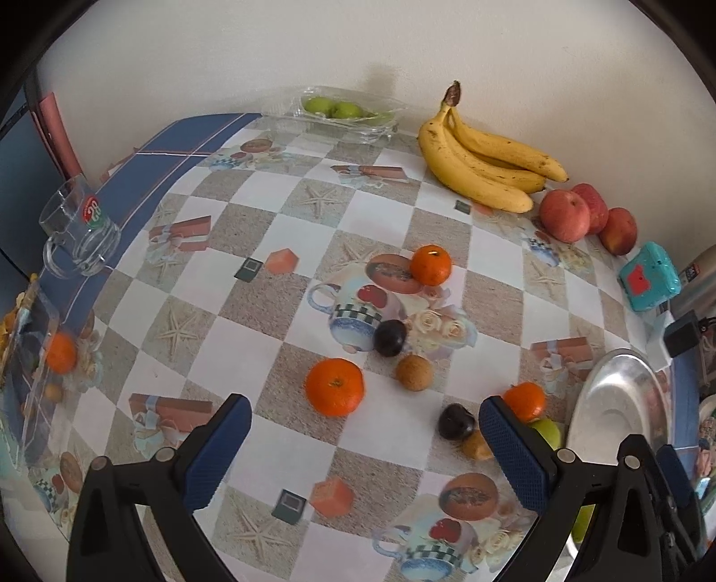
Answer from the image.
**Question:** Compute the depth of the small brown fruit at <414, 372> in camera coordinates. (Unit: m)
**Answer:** 0.183 metres

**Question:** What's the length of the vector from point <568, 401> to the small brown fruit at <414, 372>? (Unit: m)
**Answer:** 0.166 metres

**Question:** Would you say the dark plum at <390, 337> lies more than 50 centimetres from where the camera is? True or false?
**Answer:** false

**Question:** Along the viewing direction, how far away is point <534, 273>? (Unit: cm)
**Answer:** 25.4 centimetres

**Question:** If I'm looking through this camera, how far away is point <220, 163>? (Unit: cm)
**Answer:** 29.9 centimetres

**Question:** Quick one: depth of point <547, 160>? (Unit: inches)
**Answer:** 10.3 inches

